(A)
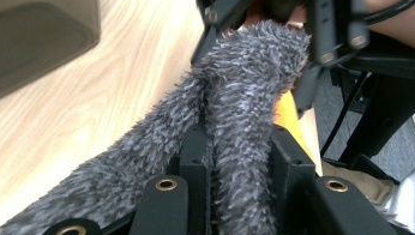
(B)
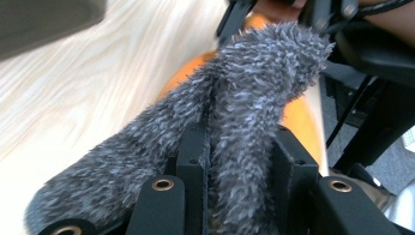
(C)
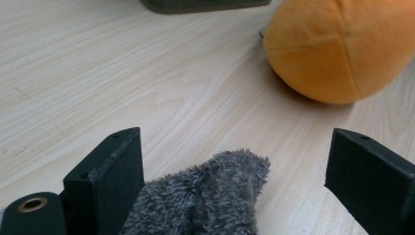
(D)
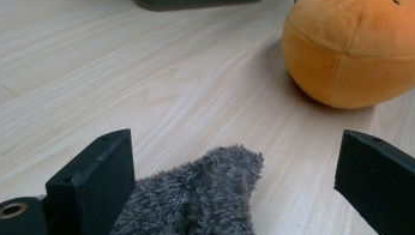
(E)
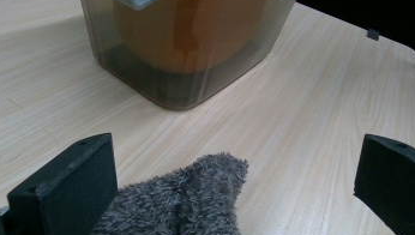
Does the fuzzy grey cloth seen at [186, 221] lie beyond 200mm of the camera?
No
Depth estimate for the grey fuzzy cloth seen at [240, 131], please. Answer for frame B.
92mm
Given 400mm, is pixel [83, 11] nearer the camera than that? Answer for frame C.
Yes
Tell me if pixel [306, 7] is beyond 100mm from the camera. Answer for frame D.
Yes
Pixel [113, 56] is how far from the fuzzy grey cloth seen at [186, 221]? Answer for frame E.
168mm
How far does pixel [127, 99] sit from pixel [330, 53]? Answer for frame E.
312mm
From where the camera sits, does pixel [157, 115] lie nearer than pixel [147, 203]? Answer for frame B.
No
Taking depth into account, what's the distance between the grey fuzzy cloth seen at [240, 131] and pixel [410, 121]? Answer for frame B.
452mm
